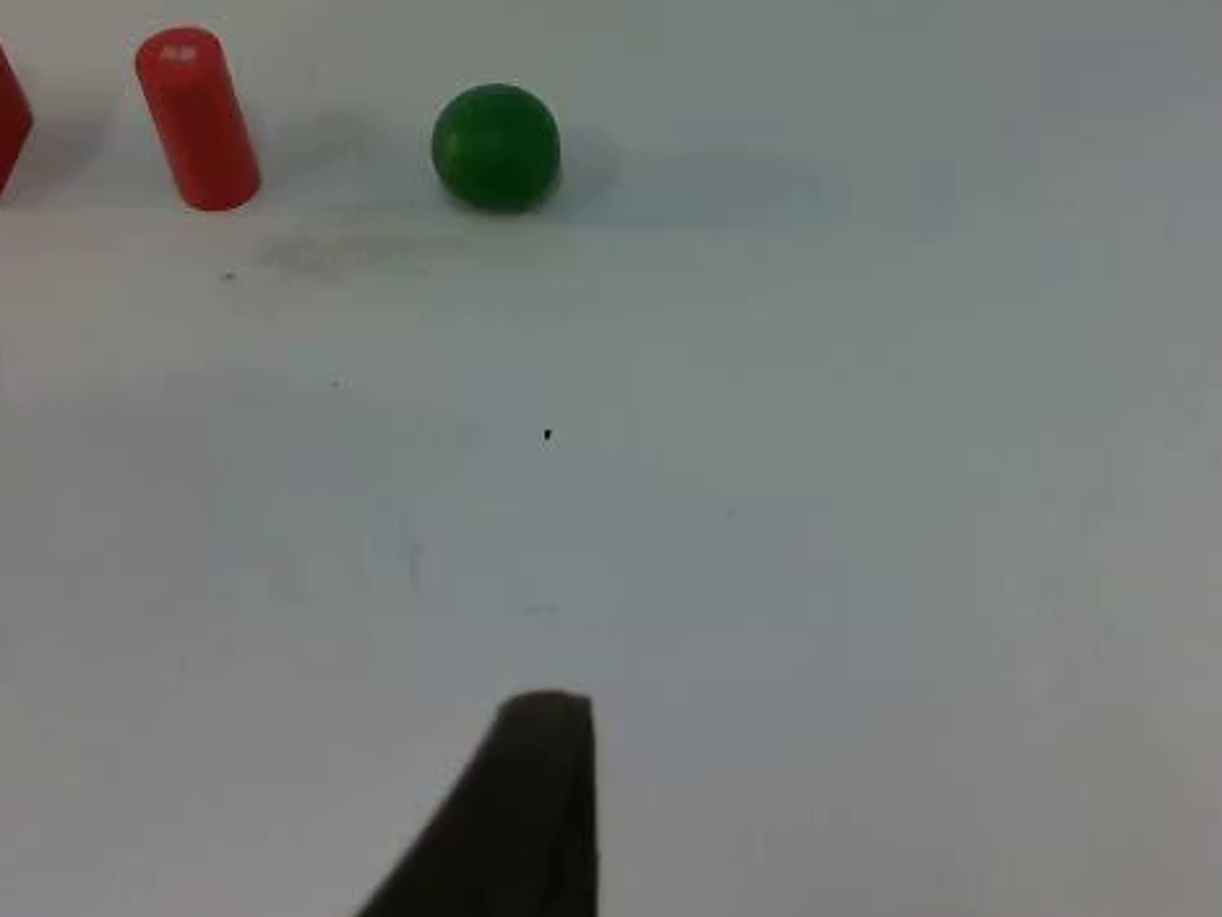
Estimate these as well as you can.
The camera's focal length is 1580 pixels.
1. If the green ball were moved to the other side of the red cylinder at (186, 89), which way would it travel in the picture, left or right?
left
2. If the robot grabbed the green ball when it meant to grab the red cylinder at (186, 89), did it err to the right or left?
right
